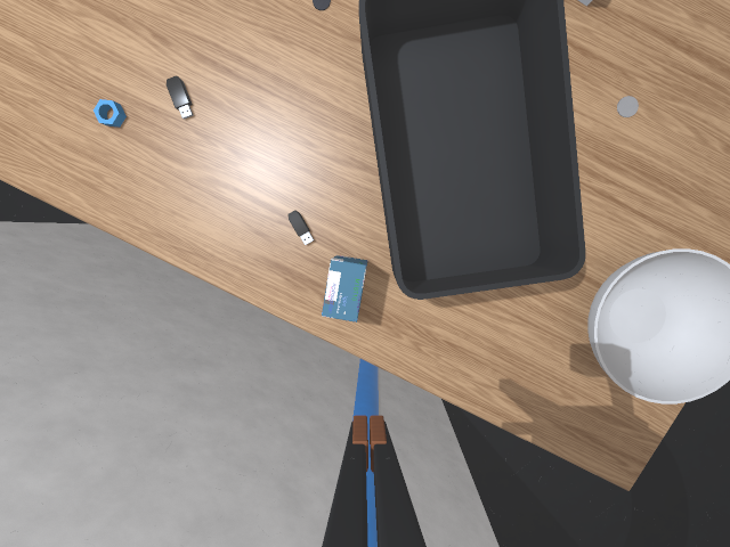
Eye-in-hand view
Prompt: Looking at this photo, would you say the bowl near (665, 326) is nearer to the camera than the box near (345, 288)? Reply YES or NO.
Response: NO.

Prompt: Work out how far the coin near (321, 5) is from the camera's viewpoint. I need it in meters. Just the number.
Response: 0.424

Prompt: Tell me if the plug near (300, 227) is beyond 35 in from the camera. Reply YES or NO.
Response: NO.

